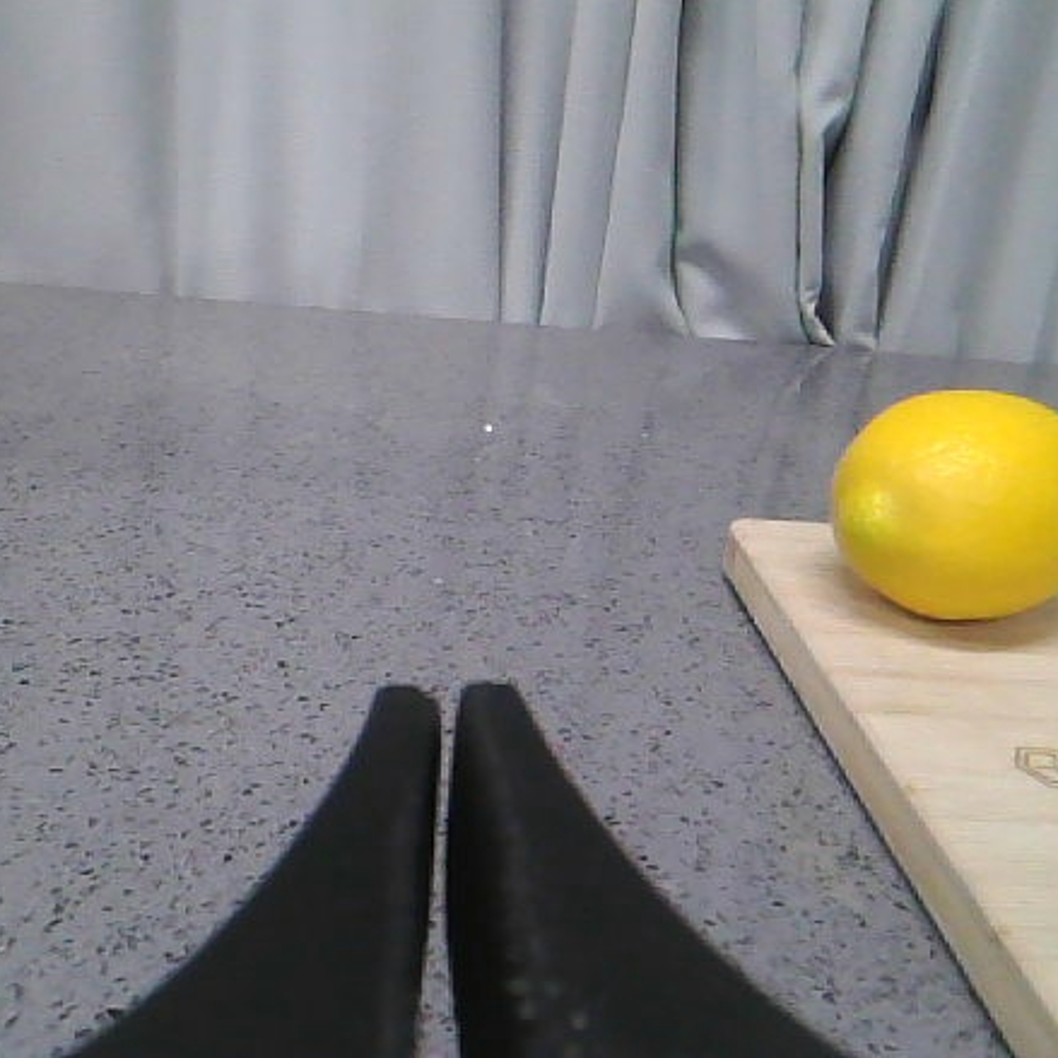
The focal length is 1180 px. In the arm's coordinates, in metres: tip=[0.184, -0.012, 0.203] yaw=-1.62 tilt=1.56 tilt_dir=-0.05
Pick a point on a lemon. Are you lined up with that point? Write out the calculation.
Lemon: at (972, 504)
Going straight down, the gripper lands: below the picture
Gap right in the picture ≈ 0.144 m
Gap up in the picture ≈ 0.186 m
Picture right, in the arm's axes = (cos(yaw), sin(yaw)) = (cos(-1.62), sin(-1.62)) = (-0.049, -0.999)
Picture up, in the arm's axes = (-sin(yaw), cos(yaw)) = (0.999, -0.049)
Move = gap right × picture right + gap up × picture up = 0.144 × (-0.049, -0.999) + 0.186 × (0.999, -0.049) = (0.179, -0.153) m
New position = tip + move = (0.184, -0.012) + (0.179, -0.153) = (0.363, -0.165) m
Length of the move = √(0.179² + (-0.153)²) = 0.235 m
Lined up (within 0.02 m)? 0.235 ≥ 0.02, so no
